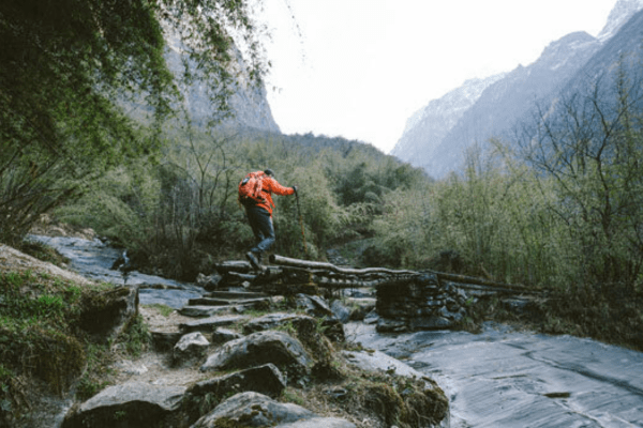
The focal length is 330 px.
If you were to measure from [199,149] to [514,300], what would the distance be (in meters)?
15.8

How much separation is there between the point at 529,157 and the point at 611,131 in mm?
1325

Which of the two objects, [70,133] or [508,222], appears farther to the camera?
[508,222]

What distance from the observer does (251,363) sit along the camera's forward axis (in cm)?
282

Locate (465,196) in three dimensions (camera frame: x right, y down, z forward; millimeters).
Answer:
(3983, -489, 9234)

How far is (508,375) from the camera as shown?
182 inches

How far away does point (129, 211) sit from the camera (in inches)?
489

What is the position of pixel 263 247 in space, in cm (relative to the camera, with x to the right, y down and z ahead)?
(-104, 60, 595)

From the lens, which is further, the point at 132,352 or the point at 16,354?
the point at 132,352

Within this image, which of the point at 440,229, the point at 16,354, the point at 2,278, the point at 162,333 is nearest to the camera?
the point at 16,354

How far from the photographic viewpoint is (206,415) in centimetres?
191

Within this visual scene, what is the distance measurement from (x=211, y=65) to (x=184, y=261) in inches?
310

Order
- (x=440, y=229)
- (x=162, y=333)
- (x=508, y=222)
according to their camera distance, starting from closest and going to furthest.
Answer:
(x=162, y=333) → (x=508, y=222) → (x=440, y=229)

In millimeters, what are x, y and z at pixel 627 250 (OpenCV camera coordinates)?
(5315, 642, 5805)

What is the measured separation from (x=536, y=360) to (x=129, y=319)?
569 cm

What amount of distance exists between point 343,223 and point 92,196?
11.2 m

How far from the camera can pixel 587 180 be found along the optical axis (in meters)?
6.11

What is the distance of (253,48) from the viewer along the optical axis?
366 centimetres

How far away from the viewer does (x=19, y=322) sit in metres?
2.50

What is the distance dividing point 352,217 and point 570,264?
13088 mm

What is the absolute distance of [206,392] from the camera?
2258 millimetres

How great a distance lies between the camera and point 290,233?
44.8ft
